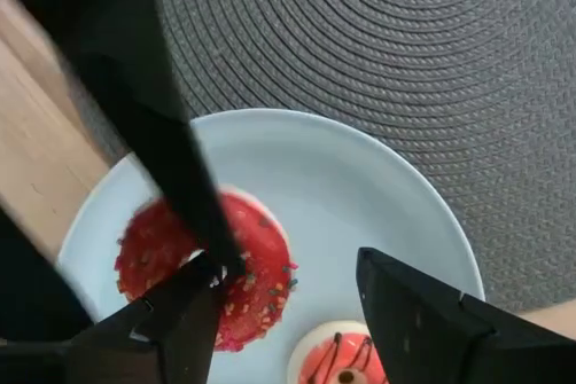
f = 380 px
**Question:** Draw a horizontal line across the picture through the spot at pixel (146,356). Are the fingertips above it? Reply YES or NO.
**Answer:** YES.

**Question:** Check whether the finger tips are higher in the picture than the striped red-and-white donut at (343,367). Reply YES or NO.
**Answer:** YES.

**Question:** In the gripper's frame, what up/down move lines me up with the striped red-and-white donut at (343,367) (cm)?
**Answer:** The up/down offset of the striped red-and-white donut at (343,367) from the tool axis, in the gripper's frame, is 6.1cm down.

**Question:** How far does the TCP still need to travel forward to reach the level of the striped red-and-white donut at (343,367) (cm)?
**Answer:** Moving straight along its axis, the tool tip reaches the level of the striped red-and-white donut at (343,367) after 2.5cm.

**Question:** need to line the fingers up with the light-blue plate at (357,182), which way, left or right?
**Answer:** Measured against the claw, the light-blue plate at (357,182) lies right.

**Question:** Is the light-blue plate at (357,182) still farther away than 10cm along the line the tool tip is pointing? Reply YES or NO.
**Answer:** NO

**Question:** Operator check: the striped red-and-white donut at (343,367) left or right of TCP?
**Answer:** In the photo, the striped red-and-white donut at (343,367) is found to the right of the gripper.

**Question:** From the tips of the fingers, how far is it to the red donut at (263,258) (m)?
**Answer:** The red donut at (263,258) sits 0.014m from the gripper's fingertips.

